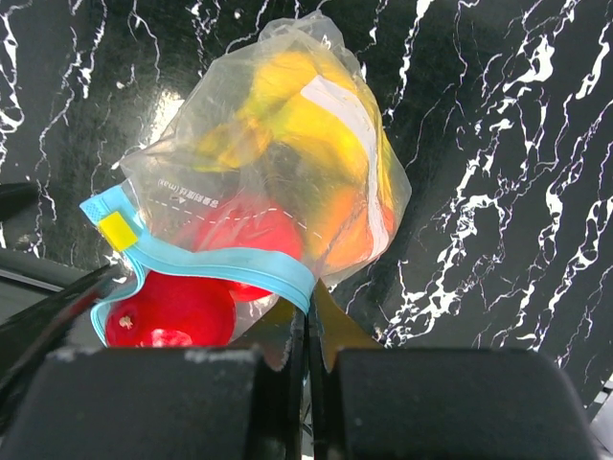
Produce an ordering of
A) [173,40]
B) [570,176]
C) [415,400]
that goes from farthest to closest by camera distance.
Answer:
[570,176] → [173,40] → [415,400]

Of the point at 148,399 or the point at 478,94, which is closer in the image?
the point at 148,399

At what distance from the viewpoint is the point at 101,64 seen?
33.9 cm

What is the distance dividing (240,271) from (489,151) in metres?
0.337

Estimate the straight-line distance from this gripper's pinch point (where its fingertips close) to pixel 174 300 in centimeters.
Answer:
9.7

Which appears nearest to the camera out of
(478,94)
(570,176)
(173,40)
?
(173,40)

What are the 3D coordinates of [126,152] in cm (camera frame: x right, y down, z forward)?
(-17.8, -7.9, 36.2)

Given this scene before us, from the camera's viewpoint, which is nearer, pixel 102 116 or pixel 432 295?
pixel 102 116

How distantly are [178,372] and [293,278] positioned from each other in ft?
0.289

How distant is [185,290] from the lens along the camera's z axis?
0.213 meters

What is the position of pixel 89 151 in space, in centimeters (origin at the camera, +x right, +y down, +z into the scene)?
(-21.4, -8.0, 36.0)

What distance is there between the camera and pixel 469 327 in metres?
0.429

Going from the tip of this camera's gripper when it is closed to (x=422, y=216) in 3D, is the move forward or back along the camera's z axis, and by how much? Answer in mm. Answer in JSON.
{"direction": "forward", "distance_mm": 240}

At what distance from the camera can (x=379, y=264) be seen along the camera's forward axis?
0.403 meters

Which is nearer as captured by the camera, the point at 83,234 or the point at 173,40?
the point at 173,40

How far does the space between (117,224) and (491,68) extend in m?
0.355

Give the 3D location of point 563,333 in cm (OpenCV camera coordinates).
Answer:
(29.8, 11.6, 43.6)

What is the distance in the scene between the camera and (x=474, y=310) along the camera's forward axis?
1.389ft

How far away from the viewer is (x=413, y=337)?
43.1 cm

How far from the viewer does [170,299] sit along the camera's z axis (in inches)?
8.23

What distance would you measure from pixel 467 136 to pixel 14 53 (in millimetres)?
428

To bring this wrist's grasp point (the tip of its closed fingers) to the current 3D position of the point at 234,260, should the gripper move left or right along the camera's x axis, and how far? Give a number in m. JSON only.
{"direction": "left", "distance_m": 0.023}

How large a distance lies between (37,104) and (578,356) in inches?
25.38

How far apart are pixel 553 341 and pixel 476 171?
23.3cm

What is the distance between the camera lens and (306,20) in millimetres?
330

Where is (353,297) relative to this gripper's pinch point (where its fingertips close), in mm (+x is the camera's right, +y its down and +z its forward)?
(50, 50, 265)

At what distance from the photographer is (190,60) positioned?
341 mm
